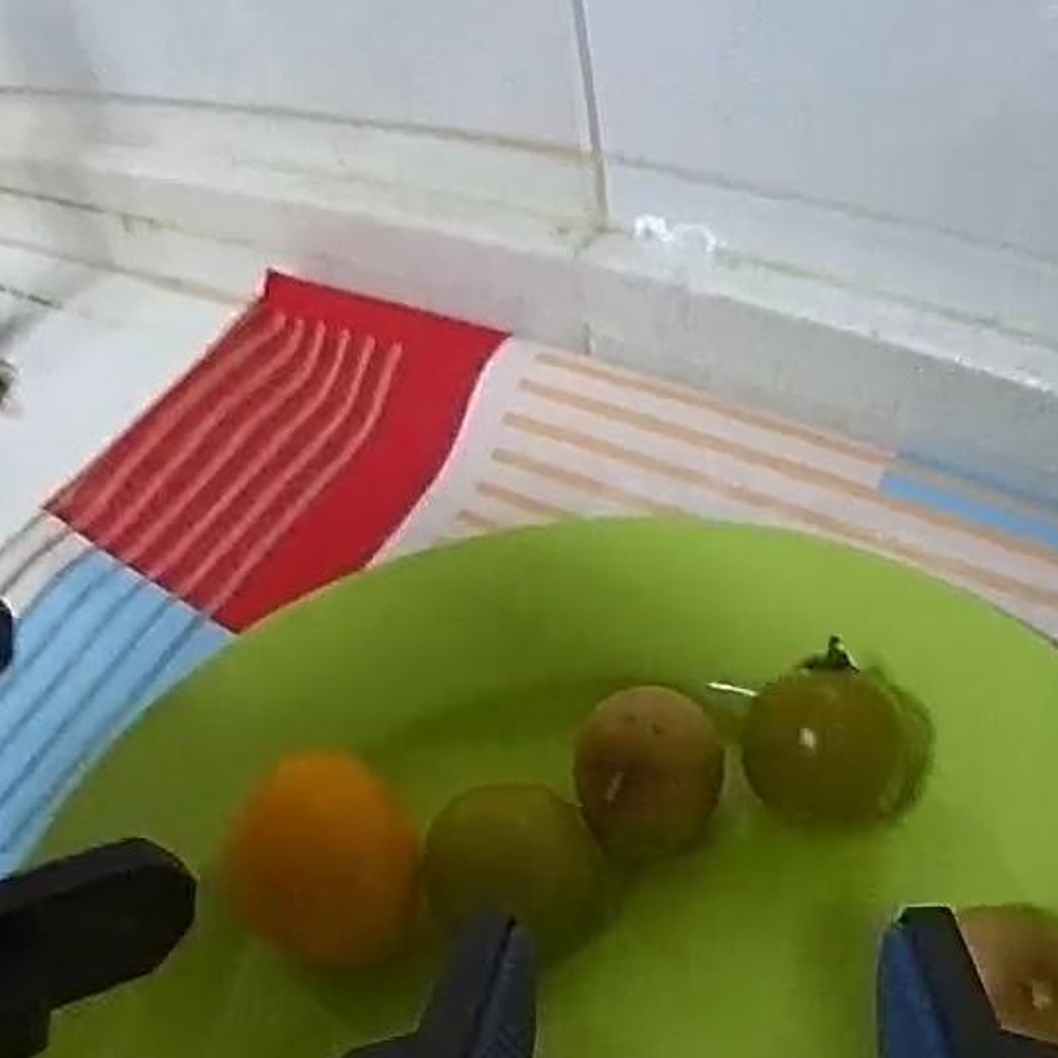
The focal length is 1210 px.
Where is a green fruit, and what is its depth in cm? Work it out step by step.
Position in the image: (507, 848)
Endpoints: (424, 841), (610, 890)
Span in the image = √((610 − 424)² + (890 − 841)²) = 192 px
Actual span ≈ 3.1 cm
Depth = focal length × actual span ÷ span in the image = 1210 × 3.1 ÷ 192 = 19.5 cm
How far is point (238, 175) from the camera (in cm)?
31.4
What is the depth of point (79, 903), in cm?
11.1
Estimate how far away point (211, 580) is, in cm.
26.0
